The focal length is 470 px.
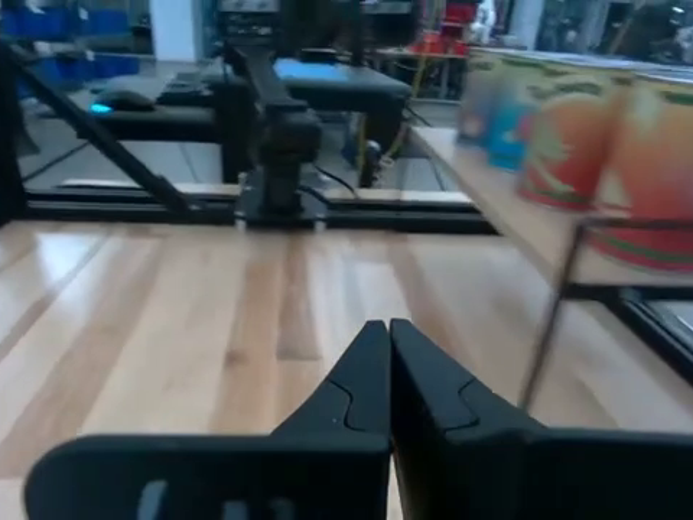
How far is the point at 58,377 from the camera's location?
365 millimetres

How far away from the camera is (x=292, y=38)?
16.04 inches

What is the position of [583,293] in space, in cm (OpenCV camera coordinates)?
(12.6, 1.8, 24.9)

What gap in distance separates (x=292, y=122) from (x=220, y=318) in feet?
0.886

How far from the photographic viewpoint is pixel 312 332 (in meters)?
0.443

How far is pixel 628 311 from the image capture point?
1.632 feet

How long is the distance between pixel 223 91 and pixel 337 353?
76.2 cm

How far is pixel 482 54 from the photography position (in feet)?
1.554

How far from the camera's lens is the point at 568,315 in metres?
0.503

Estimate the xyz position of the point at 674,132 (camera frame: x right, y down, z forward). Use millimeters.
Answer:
(166, -65, 238)

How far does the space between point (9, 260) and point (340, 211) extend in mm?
416

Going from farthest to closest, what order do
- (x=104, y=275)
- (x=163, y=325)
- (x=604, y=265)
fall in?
1. (x=104, y=275)
2. (x=163, y=325)
3. (x=604, y=265)

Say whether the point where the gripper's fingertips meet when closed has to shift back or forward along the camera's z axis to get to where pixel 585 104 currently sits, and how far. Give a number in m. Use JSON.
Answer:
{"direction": "forward", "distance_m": 0.205}

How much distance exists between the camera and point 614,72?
11.88 inches

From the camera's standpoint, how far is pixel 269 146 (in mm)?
593

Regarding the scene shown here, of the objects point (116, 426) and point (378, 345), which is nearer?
point (378, 345)

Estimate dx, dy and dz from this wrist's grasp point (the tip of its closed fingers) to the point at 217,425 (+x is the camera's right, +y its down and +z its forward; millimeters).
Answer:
(-102, 100, 225)

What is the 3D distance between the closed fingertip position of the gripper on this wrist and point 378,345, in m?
0.022

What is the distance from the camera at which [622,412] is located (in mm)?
377

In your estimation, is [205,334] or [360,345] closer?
[360,345]

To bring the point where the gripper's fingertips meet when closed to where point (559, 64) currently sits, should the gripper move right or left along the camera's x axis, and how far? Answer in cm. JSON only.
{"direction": "right", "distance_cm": 13.7}

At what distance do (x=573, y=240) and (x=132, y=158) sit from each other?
21.69 inches

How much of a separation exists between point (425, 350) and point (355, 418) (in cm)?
2.8

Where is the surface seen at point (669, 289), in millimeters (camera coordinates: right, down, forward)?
(174, 16, 255)

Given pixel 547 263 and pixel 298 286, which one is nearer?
pixel 547 263

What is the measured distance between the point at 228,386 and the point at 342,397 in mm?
328

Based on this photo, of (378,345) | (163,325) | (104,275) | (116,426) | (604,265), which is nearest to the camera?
(378,345)
